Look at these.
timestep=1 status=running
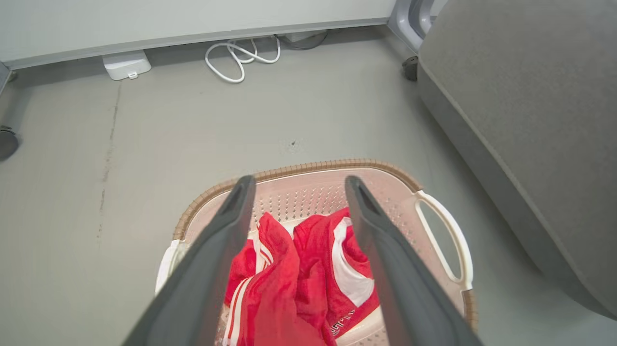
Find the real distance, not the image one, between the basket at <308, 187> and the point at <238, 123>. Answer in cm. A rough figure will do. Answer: 27
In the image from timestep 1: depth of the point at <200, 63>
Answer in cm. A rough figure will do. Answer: 59
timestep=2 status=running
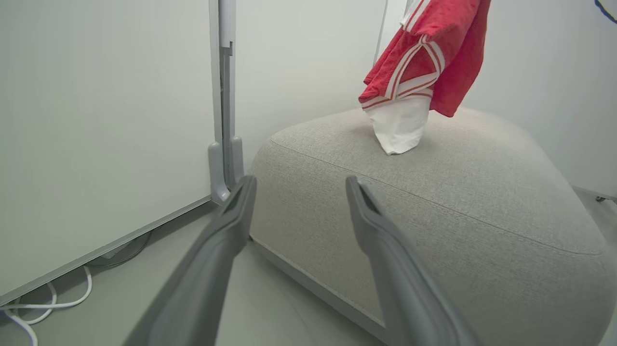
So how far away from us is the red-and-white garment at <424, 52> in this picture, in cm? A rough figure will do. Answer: 34
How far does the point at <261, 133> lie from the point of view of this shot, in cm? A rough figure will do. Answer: 81
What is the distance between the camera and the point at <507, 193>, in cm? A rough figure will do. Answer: 30
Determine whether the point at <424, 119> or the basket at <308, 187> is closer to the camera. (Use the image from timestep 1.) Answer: basket at <308, 187>
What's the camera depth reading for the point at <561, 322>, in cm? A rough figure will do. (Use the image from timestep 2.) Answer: 23
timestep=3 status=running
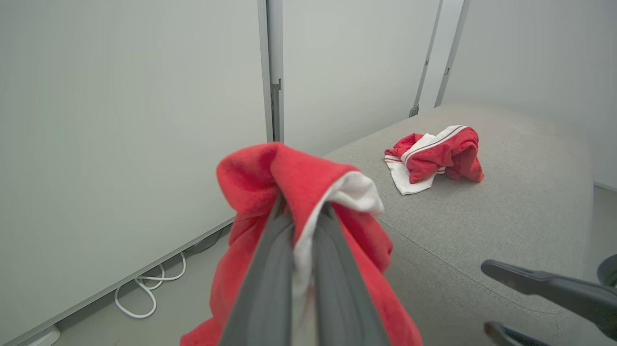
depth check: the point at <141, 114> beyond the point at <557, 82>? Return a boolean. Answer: False
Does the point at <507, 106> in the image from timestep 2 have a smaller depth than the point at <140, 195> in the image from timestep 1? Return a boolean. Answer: False
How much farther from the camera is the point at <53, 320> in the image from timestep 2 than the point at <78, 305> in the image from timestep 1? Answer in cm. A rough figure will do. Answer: 9
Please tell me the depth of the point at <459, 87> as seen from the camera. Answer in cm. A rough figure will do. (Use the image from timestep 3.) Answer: 127
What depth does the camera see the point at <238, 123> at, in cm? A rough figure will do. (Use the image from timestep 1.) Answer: 51
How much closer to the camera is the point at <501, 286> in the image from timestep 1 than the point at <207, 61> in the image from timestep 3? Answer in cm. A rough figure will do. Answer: 17
